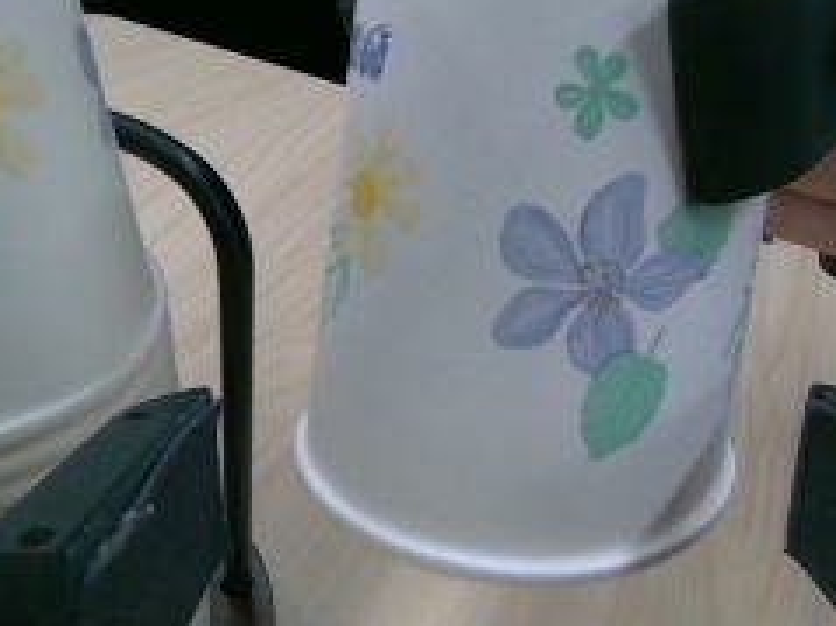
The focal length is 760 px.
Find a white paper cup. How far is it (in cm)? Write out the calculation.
Location: (512, 445)
Edges: (333, 243), (747, 288)
Apparent size = √((747 - 333)² + (288 - 243)²) = 416 px
Actual size ≈ 5.3 cm
Depth = focal length · actual size / apparent size = 760 · 5.3 / 416 = 9.7 cm
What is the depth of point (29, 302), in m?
0.10
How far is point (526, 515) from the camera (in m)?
0.10
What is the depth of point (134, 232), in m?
0.12
